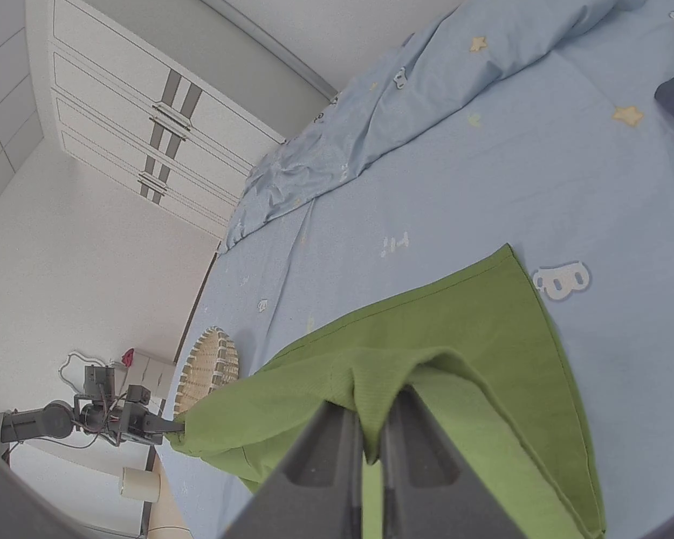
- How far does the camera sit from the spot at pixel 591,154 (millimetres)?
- About 202 mm.
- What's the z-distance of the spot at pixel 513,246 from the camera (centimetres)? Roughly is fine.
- The spot at pixel 513,246 sits about 25 cm away.
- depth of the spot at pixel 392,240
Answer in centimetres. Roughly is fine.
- Roughly 40 cm from the viewpoint.
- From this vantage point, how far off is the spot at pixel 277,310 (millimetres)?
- Around 597 mm.
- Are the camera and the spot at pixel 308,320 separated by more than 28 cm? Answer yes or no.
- yes
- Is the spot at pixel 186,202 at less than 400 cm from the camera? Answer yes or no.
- yes
